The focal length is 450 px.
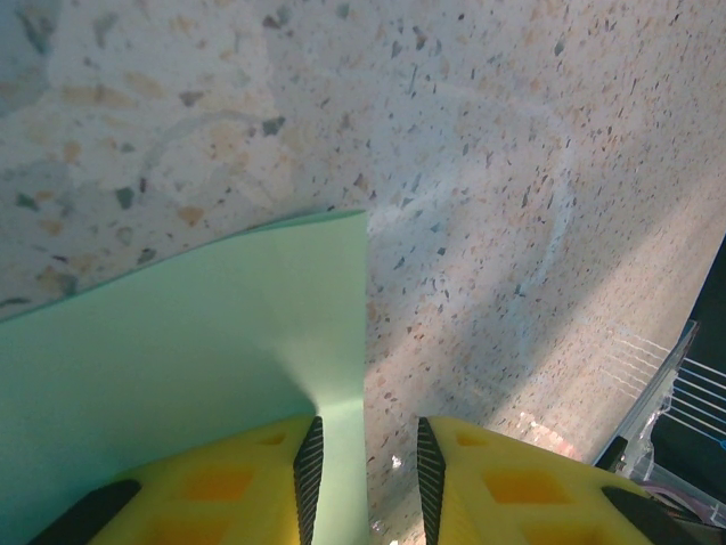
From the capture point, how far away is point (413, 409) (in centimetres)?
12.2

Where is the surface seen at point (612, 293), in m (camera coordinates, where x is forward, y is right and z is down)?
(0.220, 0.125, 0.010)

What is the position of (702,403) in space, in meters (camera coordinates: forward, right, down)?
(0.593, 0.458, 0.176)

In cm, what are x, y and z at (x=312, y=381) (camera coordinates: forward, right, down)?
(8.6, -1.0, 2.1)

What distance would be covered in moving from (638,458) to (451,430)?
2.374 feet

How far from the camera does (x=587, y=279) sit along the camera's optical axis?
0.606ft

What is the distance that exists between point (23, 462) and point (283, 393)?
0.126 ft

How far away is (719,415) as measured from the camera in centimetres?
58.5

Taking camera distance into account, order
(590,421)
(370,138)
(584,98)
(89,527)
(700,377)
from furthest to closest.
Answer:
(700,377)
(590,421)
(584,98)
(370,138)
(89,527)

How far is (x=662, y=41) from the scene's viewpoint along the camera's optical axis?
5.59 inches

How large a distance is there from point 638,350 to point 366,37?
1.183 feet

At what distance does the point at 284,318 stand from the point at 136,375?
0.077 feet

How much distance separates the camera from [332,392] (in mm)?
91

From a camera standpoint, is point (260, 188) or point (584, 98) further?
point (584, 98)

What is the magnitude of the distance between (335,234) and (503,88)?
0.051 meters

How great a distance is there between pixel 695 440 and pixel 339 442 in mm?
733

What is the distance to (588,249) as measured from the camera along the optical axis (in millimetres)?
169

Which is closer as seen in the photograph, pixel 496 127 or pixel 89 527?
pixel 89 527

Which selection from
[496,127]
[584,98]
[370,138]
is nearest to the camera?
[370,138]

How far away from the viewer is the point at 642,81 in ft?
0.470

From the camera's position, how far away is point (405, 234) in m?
0.090

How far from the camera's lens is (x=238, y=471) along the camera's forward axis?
0.066 meters

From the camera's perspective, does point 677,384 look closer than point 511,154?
No
